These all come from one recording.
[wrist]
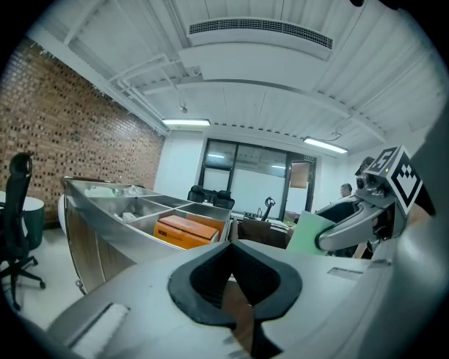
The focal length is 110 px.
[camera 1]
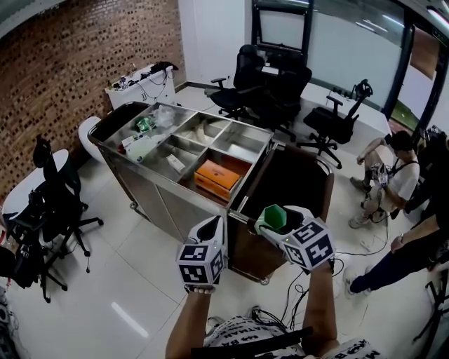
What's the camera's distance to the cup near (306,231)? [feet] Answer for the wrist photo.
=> 0.4
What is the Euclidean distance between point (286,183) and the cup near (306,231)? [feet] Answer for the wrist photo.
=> 11.1
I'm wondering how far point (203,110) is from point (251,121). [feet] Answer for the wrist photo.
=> 3.9
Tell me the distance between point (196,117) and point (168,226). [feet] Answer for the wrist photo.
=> 10.1
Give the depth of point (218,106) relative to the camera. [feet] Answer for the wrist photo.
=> 7.1
